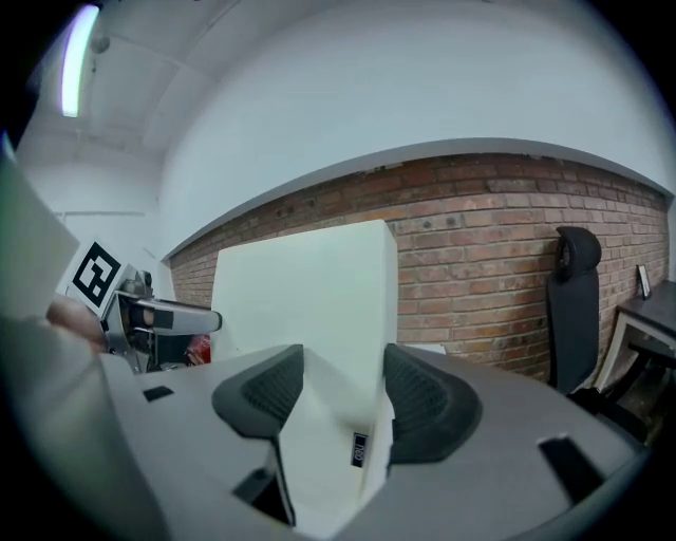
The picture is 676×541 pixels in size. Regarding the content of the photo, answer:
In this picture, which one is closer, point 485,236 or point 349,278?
point 349,278

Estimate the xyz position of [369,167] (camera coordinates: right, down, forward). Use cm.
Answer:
(10.6, -36.1, 50.6)

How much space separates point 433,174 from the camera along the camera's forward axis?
18.67 inches

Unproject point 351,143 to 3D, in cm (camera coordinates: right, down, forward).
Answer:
(3.8, -40.8, 43.7)

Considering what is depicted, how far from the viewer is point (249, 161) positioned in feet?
2.005

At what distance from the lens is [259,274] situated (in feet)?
0.442

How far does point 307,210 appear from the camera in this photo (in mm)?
684

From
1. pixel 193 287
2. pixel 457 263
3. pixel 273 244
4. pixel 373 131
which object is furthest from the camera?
pixel 193 287

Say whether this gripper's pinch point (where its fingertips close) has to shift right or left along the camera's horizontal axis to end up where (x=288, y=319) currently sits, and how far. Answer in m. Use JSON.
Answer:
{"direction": "left", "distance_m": 0.032}

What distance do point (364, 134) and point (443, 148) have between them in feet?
0.828

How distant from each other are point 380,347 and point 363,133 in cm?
58.5

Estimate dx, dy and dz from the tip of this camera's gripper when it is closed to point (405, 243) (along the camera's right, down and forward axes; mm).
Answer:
(244, -144, 440)

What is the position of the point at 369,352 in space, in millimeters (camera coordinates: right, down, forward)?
(20, 56, 98)

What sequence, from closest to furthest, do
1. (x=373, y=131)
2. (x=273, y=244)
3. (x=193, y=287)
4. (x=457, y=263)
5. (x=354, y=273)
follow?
(x=354, y=273)
(x=273, y=244)
(x=373, y=131)
(x=457, y=263)
(x=193, y=287)

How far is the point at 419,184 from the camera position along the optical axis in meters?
0.499

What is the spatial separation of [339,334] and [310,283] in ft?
0.136

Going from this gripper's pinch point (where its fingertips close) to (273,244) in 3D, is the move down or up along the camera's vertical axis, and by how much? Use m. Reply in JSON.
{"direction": "up", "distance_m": 0.074}

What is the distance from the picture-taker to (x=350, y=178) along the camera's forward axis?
59.3 cm

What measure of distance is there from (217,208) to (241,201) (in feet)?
0.815

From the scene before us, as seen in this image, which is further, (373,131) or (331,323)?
(373,131)

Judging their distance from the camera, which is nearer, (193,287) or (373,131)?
(373,131)

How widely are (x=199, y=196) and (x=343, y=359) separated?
1341 millimetres

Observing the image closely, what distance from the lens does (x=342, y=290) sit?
4.18 inches

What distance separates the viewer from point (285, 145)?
1.737 feet

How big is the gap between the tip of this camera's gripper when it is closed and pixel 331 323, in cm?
1.5

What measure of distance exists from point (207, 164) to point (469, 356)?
5.855 feet

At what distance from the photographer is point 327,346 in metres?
0.105
